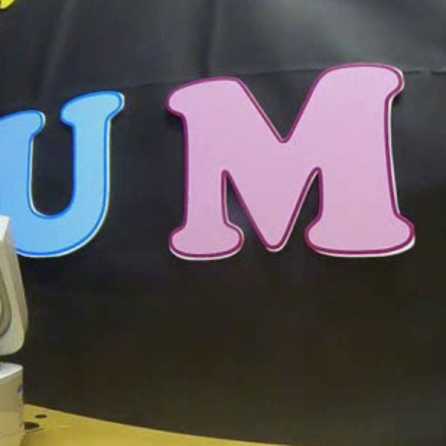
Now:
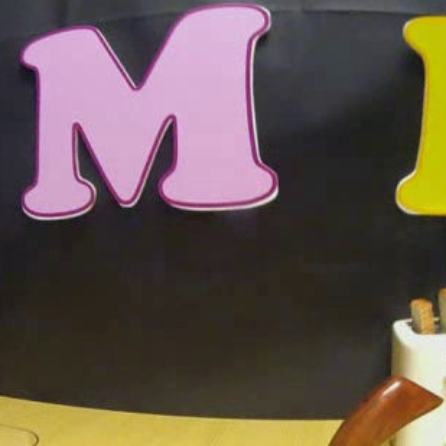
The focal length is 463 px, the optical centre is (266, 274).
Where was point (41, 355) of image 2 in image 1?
[175, 385]
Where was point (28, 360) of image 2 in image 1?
[160, 388]
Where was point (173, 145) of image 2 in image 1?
[319, 195]
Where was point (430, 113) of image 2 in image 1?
out of view
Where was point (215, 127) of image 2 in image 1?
[358, 181]
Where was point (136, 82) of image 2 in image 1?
[282, 135]
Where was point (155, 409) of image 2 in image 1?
[282, 438]
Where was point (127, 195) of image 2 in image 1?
[275, 240]
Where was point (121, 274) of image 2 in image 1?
[265, 312]
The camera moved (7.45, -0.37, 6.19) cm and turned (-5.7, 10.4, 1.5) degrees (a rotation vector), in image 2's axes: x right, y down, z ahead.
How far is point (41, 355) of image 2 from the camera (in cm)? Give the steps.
Match in image 1: (175, 385)
Lens distortion: too large to triangulate
Depth ≈ 67.1 cm
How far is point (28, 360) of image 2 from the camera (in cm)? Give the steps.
Match in image 1: (160, 388)
Lens distortion: too large to triangulate
Depth ≈ 67.4 cm
